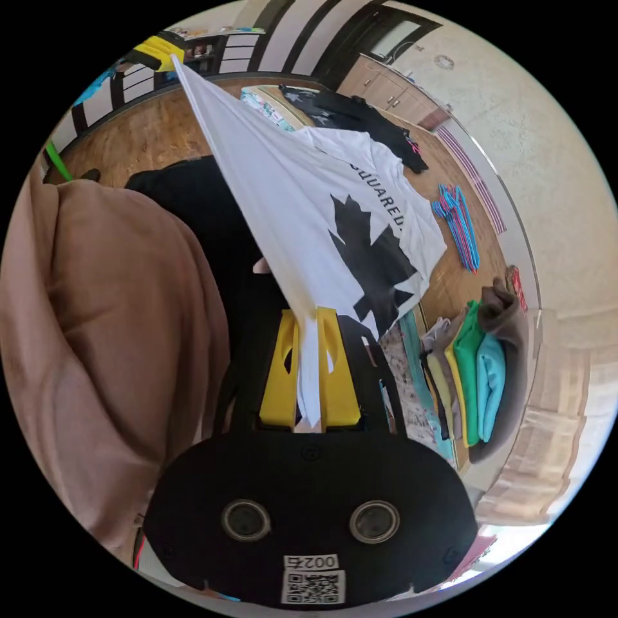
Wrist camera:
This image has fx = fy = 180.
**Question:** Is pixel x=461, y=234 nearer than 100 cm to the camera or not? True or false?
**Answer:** true

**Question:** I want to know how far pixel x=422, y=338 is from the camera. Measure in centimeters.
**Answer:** About 42.9 cm from the camera.

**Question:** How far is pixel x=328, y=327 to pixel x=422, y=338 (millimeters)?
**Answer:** About 441 mm.

